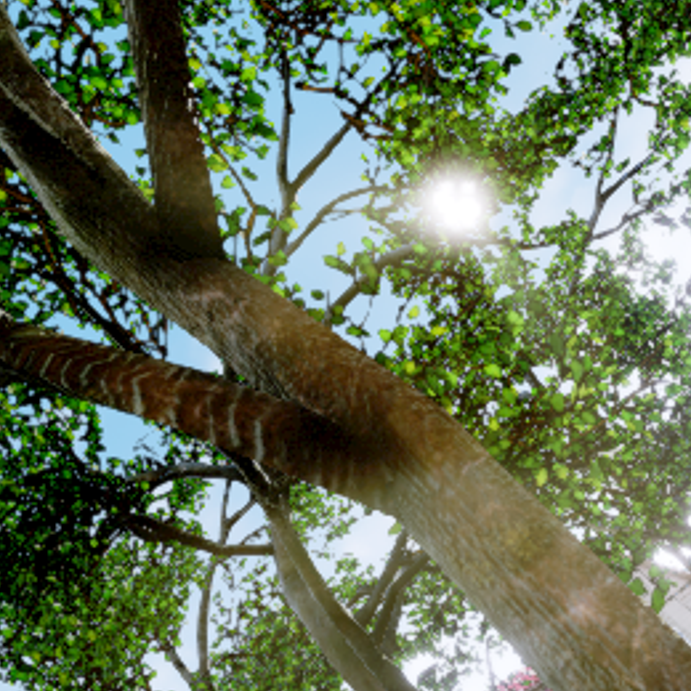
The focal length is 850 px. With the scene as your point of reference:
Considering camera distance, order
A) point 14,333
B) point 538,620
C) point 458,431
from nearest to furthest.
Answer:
point 538,620, point 458,431, point 14,333

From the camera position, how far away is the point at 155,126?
3895 millimetres

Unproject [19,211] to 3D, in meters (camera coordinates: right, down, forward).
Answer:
(-2.35, -0.92, 6.80)

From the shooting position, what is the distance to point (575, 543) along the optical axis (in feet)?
9.28

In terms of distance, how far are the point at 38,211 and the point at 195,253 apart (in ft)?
11.2

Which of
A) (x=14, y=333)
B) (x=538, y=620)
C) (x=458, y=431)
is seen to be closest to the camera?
(x=538, y=620)

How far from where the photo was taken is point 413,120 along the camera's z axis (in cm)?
714

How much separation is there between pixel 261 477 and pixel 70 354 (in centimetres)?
528

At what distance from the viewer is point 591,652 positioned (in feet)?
8.26

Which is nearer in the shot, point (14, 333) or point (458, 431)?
point (458, 431)

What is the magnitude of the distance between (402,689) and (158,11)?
26.9 feet

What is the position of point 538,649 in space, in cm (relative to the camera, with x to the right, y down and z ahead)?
(64, 101, 264)

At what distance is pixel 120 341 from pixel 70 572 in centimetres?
566

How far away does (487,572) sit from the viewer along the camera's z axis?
2.81 m

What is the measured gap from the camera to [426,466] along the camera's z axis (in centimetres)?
307

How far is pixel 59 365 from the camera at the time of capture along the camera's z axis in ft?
11.8

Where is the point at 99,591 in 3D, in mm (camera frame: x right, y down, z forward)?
(-2950, 3046, 10448)

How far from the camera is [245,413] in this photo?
329 centimetres

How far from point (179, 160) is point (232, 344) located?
83cm

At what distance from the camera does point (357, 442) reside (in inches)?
128

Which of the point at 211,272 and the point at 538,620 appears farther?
the point at 211,272

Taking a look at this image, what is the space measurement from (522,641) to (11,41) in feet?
13.3
